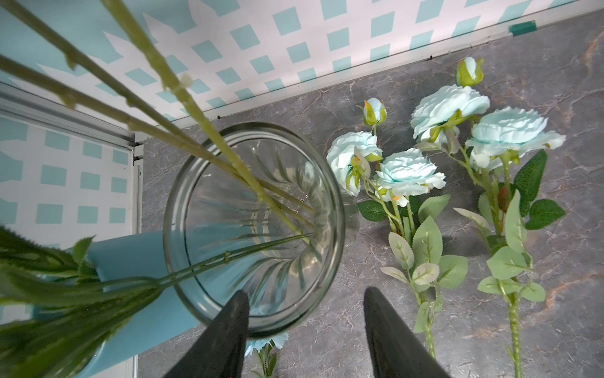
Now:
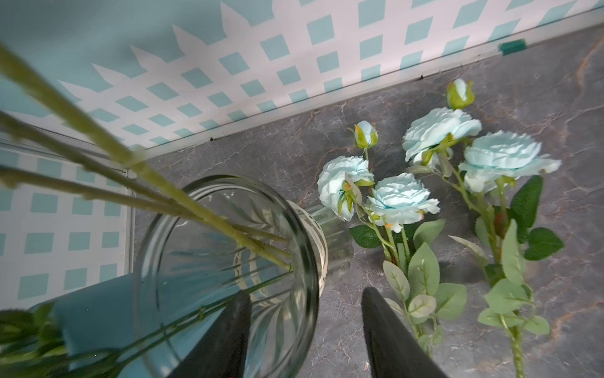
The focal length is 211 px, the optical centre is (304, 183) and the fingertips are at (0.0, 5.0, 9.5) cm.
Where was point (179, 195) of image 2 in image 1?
[214, 135]
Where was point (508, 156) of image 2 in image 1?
[515, 130]
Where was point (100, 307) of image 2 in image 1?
[126, 253]
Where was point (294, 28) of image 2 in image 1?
[307, 1]
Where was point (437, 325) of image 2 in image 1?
[438, 293]
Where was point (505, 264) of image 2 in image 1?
[507, 233]
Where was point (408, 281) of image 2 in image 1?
[413, 251]
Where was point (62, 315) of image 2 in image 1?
[95, 257]
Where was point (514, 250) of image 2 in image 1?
[517, 219]
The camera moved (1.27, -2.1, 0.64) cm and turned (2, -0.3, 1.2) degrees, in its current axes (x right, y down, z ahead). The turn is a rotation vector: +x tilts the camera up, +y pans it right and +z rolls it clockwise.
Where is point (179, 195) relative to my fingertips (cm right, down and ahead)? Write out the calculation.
In image 1: (214, 135)
Lens distortion: small
With the camera's turn undone = (214, 135) rotated by (-2, 0.3, -1.2) degrees = (215, 145)
Parallax in y = 145 - 195 = -50 px
Pixels from centre = 145 - 183 = -38 px
Depth = (focal length * move down - pixels from centre * move ahead) / parallax = (211 * (-2.1) - (-38) * 0.64) / (-50) = (-443.1 - (-24.32)) / (-50) = -418.78 / (-50) = 8.4 cm
Right of the camera = (x - centre x) * depth / focal length = (179 - 304) * 8.4 / 211 = -5.0 cm
Down from the camera = (y - centre y) * depth / focal length = (195 - 183) * 8.4 / 211 = 0.5 cm
Offset = (right, down, depth) - fingertips = (-5.0, 0.5, 8.4) - (0.0, 5.0, 9.5) = (-5.0, -4.5, -1.1) cm
Between the fingers? no
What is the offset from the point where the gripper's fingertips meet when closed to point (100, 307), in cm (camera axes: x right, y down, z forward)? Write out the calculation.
In image 1: (126, 253)
Lens distortion: small
With the camera's turn undone = (126, 253) rotated by (-2, 0.3, -1.2) degrees = (127, 265)
Parallax in y = 265 - 307 = -42 px
Pixels from centre = 265 - 183 = 82 px
Depth = (focal length * move down - pixels from centre * move ahead) / parallax = (211 * (-2.1) - 82 * 0.64) / (-42) = (-443.1 - 52.48) / (-42) = -495.58 / (-42) = 11.8 cm
Right of the camera ≈ -11.5 cm
Down from the camera ≈ 6.5 cm
Offset = (right, down, depth) - fingertips = (-11.5, 6.5, 11.8) - (0.0, 5.0, 9.5) = (-11.5, 1.5, 2.3) cm
Between the fingers? no
